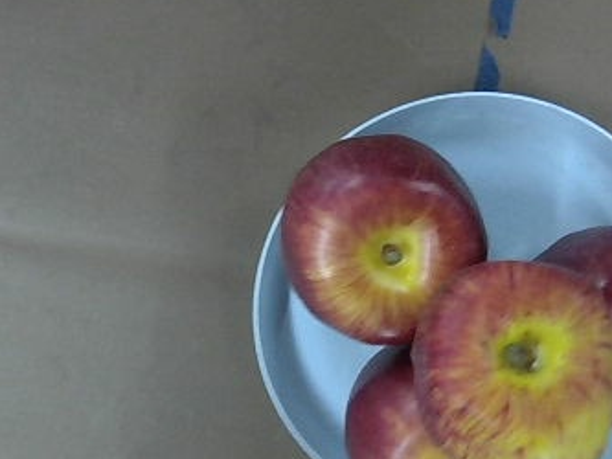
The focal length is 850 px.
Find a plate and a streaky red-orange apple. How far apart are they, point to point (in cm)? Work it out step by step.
Plate: pixel (548, 175), depth ≈ 35.4 cm
Streaky red-orange apple: pixel (381, 221), depth ≈ 29.1 cm
Offset in the image plane ≈ 7.7 cm
Depth offset = 35.4 - 29.1 = 6.3 cm
Straight-line distance = sqrt(offset in the image plane^2 + depth offset^2) = sqrt(7.7^2 + 6.3^2) = 9.9 cm
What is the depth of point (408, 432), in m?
0.31
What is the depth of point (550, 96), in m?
0.35
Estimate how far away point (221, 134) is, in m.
0.35
